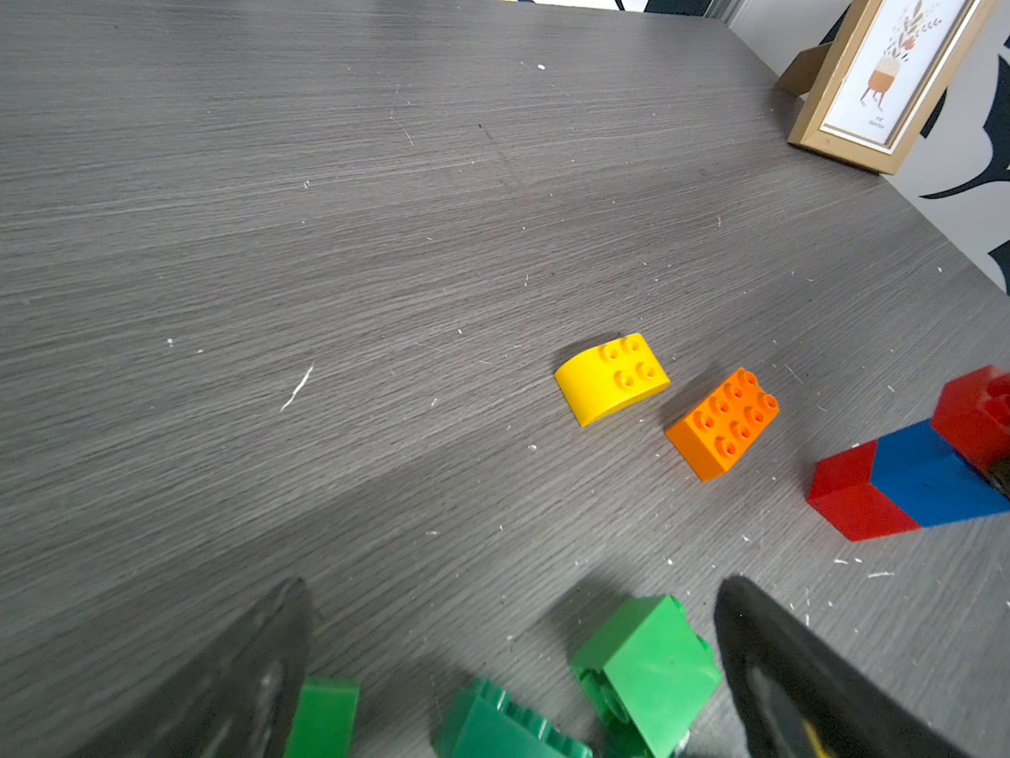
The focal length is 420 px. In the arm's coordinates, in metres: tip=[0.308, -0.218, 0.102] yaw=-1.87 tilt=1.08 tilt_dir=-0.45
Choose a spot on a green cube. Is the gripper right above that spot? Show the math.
Green cube: at (320, 735)
Where the gripper would land: (442, 630)
Gap right in the picture ~ -0.036 m
Gap up in the picture ~ -0.026 m
Picture right, in the arm's axes = (cos(yaw), sin(yaw)) = (cos(-1.87), sin(-1.87)) = (-0.295, -0.956)
Picture up, in the arm's axes = (-sin(yaw), cos(yaw)) = (0.956, -0.295)
Move = gap right * picture right + gap up * picture up = -0.036 * (-0.295, -0.956) + (-0.026) * (0.956, -0.295) = (-0.014, 0.042) m
New position = tip + move = (0.308, -0.218) + (-0.014, 0.042) = (0.294, -0.176) m
Distance to move = sqrt((-0.014)**2 + 0.042**2) = 0.044 m
Lined up (within 0.02 m)? 0.044 >= 0.02, so no
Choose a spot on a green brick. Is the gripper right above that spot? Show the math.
Green brick: at (649, 674)
Where the gripper would land: (442, 630)
Gap right in the picture ~ 0.069 m
Gap up in the picture ~ -0.013 m
Picture right, in the arm's axes = (cos(yaw), sin(yaw)) = (cos(-1.87), sin(-1.87)) = (-0.295, -0.956)
Picture up, in the arm's axes = (-sin(yaw), cos(yaw)) = (0.956, -0.295)
Move = gap right * picture right + gap up * picture up = 0.069 * (-0.295, -0.956) + (-0.013) * (0.956, -0.295) = (-0.033, -0.062) m
New position = tip + move = (0.308, -0.218) + (-0.033, -0.062) = (0.275, -0.280) m
Distance to move = sqrt((-0.033)**2 + (-0.062)**2) = 0.070 m
Lined up (within 0.02 m)? 0.070 >= 0.02, so no
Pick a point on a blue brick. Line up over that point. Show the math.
Blue brick: at (931, 482)
Where the gripper would land: (442, 630)
Gap right in the picture ~ 0.215 m
Gap up in the picture ~ 0.056 m
Picture right, in the arm's axes = (cos(yaw), sin(yaw)) = (cos(-1.87), sin(-1.87)) = (-0.295, -0.956)
Picture up, in the arm's axes = (-sin(yaw), cos(yaw)) = (0.956, -0.295)
Move = gap right * picture right + gap up * picture up = 0.215 * (-0.295, -0.956) + 0.056 * (0.956, -0.295) = (-0.010, -0.222) m
New position = tip + move = (0.308, -0.218) + (-0.010, -0.222) = (0.298, -0.440) m
Distance to move = sqrt((-0.010)**2 + (-0.222)**2) = 0.222 m
Lined up already (within 0.02 m)? 0.222 >= 0.02, so no
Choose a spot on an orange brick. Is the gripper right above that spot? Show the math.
Orange brick: at (724, 424)
Where the gripper would land: (442, 630)
Gap right in the picture ~ 0.142 m
Gap up in the picture ~ 0.091 m
Picture right, in the arm's axes = (cos(yaw), sin(yaw)) = (cos(-1.87), sin(-1.87)) = (-0.295, -0.956)
Picture up, in the arm's axes = (-sin(yaw), cos(yaw)) = (0.956, -0.295)
Move = gap right * picture right + gap up * picture up = 0.142 * (-0.295, -0.956) + 0.091 * (0.956, -0.295) = (0.045, -0.163) m
New position = tip + move = (0.308, -0.218) + (0.045, -0.163) = (0.353, -0.381) m
Distance to move = sqrt(0.045**2 + (-0.163)**2) = 0.169 m
Lined up (within 0.02 m)? 0.169 >= 0.02, so no
